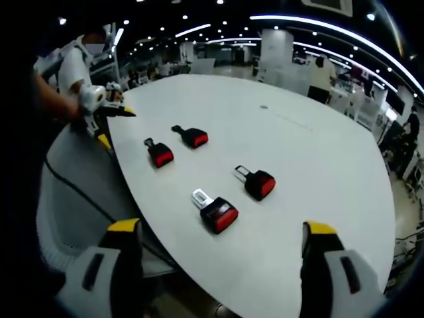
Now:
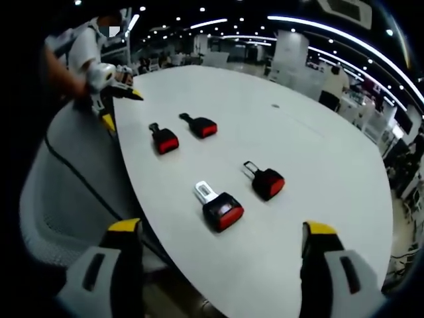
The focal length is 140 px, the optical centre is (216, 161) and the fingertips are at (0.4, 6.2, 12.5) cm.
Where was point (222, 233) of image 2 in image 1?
[220, 235]
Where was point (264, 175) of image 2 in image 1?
[255, 177]
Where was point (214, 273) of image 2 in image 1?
[216, 272]
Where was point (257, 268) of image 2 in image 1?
[256, 266]
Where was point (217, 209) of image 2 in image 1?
[213, 213]
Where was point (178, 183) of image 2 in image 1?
[176, 193]
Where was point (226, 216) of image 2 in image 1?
[222, 219]
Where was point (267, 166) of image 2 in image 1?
[258, 168]
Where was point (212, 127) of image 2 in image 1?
[203, 137]
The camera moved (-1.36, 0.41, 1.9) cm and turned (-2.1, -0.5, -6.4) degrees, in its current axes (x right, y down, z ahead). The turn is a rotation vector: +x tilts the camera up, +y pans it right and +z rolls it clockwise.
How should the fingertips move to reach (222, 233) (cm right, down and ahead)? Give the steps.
In image 1: (220, 235)
Lens distortion: small
Without the rotation = (220, 235) rotated by (2.1, 0.5, 6.4) degrees = (213, 229)
Parallax in x = 213 - 222 = -9 px, too small to triangulate
Estimated depth ≈ 18.7 cm
Right of the camera ≈ 1.0 cm
Down from the camera ≈ 10.6 cm
Offset = (right, down, depth) - fingertips = (1.0, 10.6, 18.7) - (0.4, 6.2, 12.5) = (0.6, 4.4, 6.2) cm
Is that point where the fingertips would close? no
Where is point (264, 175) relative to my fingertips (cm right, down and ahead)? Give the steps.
In image 1: (255, 177)
Lens distortion: too large to triangulate
Estimated depth ≈ 23.8 cm
Right of the camera ≈ 8.6 cm
Down from the camera ≈ 2.4 cm
Offset = (right, down, depth) - fingertips = (8.6, 2.4, 23.8) - (0.4, 6.2, 12.5) = (8.2, -3.8, 11.3) cm
Is that point where the fingertips would close? no
